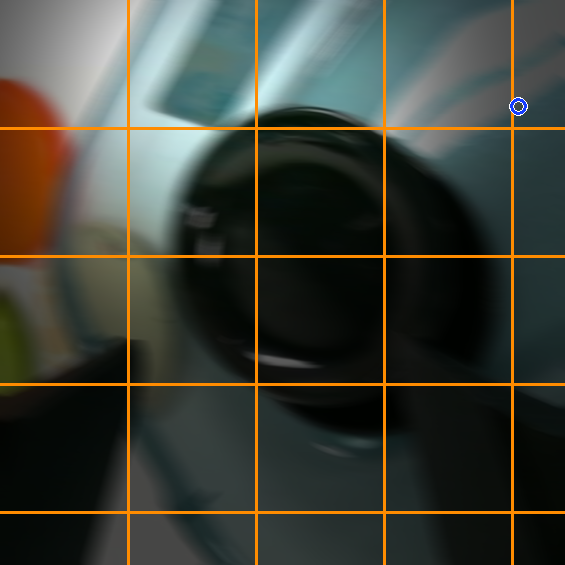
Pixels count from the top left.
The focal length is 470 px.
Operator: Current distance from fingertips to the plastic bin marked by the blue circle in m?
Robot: 0.155
